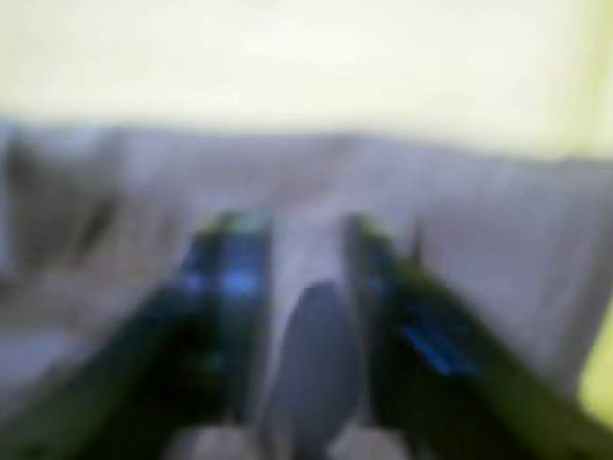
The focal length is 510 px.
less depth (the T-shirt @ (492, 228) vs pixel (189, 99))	The T-shirt @ (492, 228)
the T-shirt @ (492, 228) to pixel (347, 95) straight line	7.1 centimeters
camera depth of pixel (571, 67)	17.7 centimeters
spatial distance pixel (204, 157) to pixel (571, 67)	12.8 centimeters
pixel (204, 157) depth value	16.9 centimeters
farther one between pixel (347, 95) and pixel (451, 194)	Pixel (347, 95)
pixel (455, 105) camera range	17.8 centimeters
